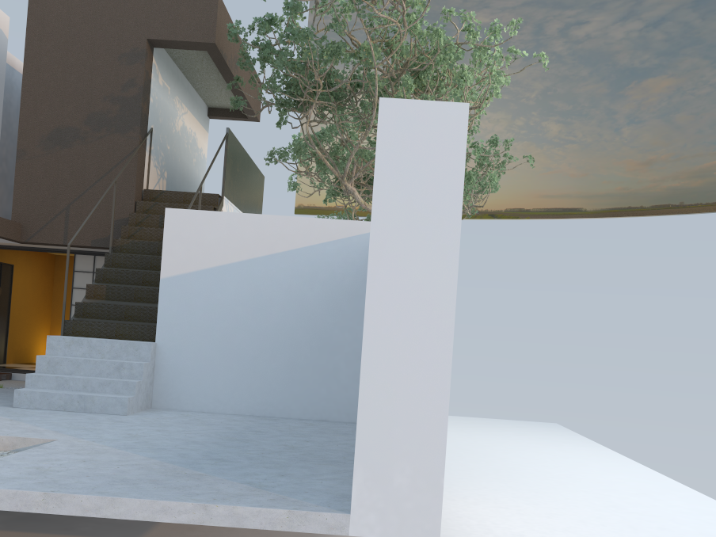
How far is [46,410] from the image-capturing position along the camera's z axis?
697 centimetres

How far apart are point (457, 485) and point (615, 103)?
14.9 m

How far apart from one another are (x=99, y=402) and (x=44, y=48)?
596cm

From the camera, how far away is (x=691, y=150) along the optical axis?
18.3 meters

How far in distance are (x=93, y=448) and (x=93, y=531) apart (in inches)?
36.7

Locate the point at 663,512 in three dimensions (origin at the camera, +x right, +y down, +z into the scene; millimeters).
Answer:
(3390, 2697, 7494)

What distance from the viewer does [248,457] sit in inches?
201

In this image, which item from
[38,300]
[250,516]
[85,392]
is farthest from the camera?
[38,300]

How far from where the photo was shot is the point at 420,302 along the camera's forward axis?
12.3ft

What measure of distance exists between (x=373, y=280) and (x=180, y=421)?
382 cm

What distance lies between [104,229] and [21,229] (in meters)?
1.18

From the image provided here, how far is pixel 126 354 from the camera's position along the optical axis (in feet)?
25.1

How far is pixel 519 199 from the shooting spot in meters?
20.7

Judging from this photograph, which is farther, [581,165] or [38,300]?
[581,165]

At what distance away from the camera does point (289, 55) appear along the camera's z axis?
29.7 feet

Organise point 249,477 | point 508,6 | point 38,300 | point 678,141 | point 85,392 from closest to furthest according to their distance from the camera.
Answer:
point 249,477, point 85,392, point 38,300, point 678,141, point 508,6

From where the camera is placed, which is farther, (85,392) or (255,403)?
(255,403)

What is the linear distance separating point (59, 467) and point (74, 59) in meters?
7.72

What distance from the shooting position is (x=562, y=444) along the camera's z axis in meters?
12.5

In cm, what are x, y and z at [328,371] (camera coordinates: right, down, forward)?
(-33, 114, 771)

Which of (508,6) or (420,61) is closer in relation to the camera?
(420,61)

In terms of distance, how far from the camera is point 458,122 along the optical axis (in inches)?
151

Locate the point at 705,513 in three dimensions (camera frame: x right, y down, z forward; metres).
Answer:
(3.89, 2.74, 7.55)
